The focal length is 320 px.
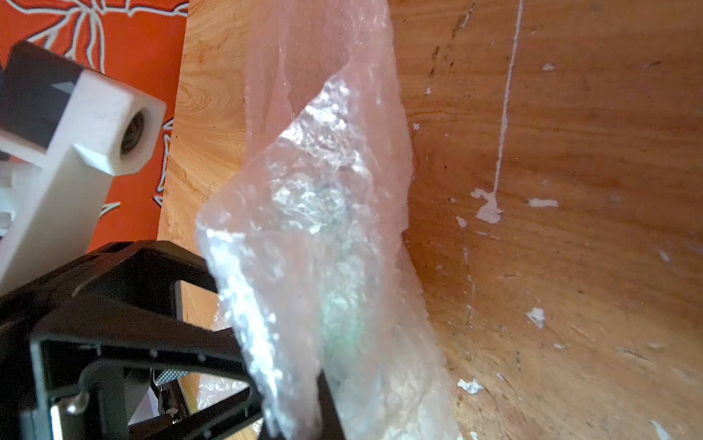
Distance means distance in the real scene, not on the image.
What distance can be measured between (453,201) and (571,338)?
68 mm

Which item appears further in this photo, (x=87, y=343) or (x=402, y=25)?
(x=402, y=25)

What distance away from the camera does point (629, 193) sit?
0.423 feet

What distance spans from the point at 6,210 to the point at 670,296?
0.773 feet

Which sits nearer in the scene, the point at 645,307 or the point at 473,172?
the point at 645,307

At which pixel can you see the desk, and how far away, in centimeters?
(599,108), 13.4 centimeters

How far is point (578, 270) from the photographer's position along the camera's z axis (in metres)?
0.139

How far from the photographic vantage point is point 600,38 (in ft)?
0.435

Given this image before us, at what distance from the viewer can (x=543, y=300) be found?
0.482 ft

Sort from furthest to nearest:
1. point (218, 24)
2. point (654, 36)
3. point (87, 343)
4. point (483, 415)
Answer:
point (218, 24) > point (483, 415) > point (654, 36) > point (87, 343)

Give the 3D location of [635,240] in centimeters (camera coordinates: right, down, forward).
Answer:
(9.5, 0.6, 12.8)

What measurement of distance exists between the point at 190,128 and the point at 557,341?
1.672 feet

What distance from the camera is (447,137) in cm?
17.5

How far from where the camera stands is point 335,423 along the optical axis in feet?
0.240

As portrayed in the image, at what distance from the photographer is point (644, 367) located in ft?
0.418

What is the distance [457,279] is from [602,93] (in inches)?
3.57

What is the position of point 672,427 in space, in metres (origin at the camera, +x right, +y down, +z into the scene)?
(0.099, 0.060, 0.124)

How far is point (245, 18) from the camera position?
0.346 meters
